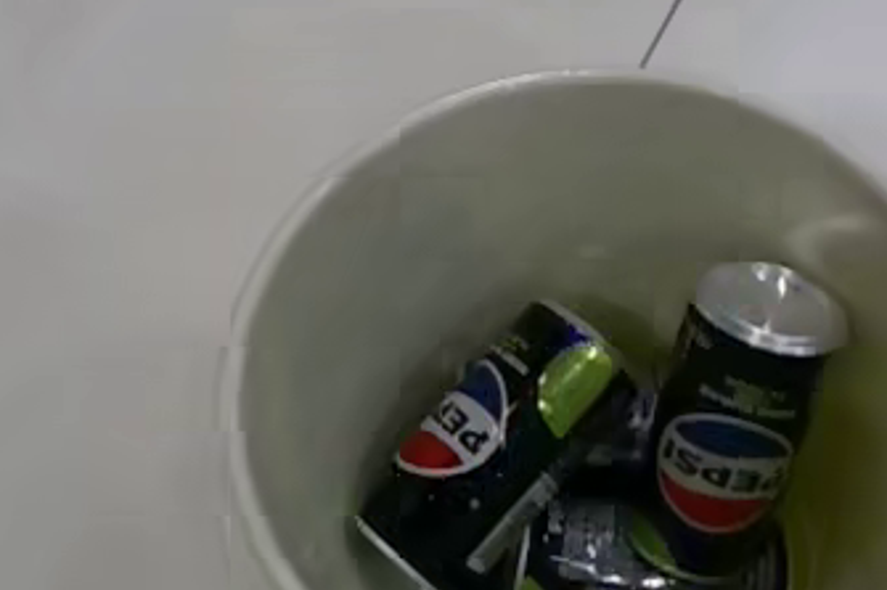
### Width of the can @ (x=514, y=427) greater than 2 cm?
yes

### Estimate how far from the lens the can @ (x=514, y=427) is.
Maybe 35.2 cm.

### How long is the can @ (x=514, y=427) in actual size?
Looks like 10.4 cm.

